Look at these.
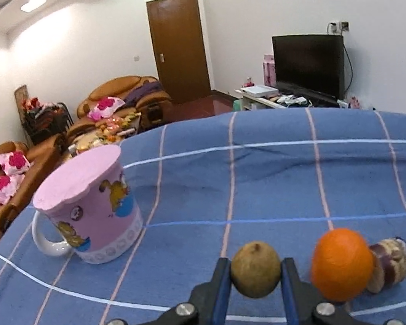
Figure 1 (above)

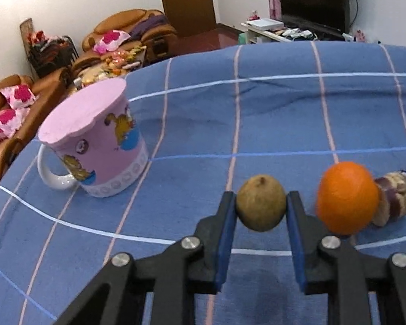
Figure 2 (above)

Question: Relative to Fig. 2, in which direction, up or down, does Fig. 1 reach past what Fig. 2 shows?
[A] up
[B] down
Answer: [A] up

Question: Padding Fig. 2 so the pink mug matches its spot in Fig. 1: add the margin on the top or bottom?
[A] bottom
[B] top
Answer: [B] top

